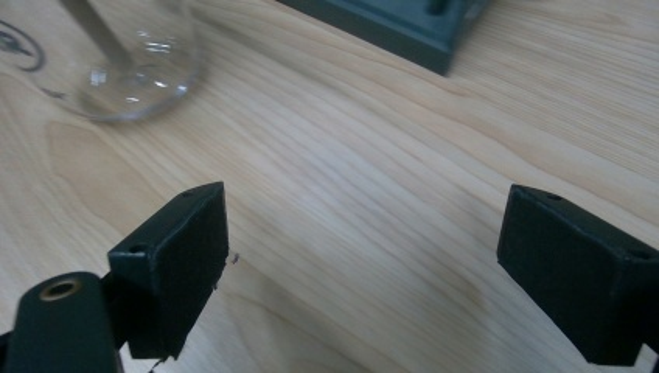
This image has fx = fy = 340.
Question: If I'm looking through this camera, how far away is the spot at (103,313)?
Answer: Approx. 2.1 inches.

Question: If I'm looking through this camera, how far away is the basket located at (404,27)?
Answer: Approx. 6.4 inches.

Question: If I'm looking through this camera, how far away is the spot at (614,36)?
Answer: Approx. 6.7 inches.

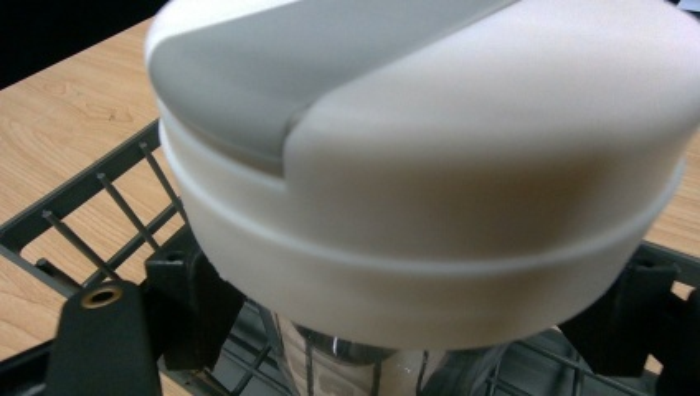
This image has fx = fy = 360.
Question: If I'm looking through this camera, how far away is the spot at (103,83)?
Answer: Approx. 14.2 inches.

Question: If I'm looking through this camera, how far away is the spot at (55,243)?
Answer: Approx. 9.1 inches.

Question: If I'm looking through this camera, how far away is the spot at (154,188)?
Answer: Approx. 10.3 inches.

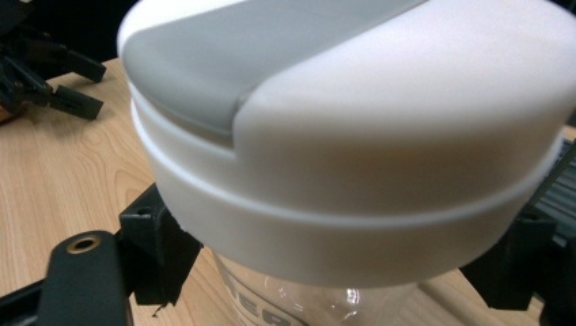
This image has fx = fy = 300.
Question: If I'm looking through this camera, how far away is the spot at (29,300)?
Answer: Approx. 2.4 inches.

Question: If I'm looking through this camera, how far away is the lid located at (353,136)?
Answer: Approx. 1.6 inches.

Question: If I'm looking through this camera, how far away is the spot at (443,295)?
Answer: Approx. 6.3 inches.

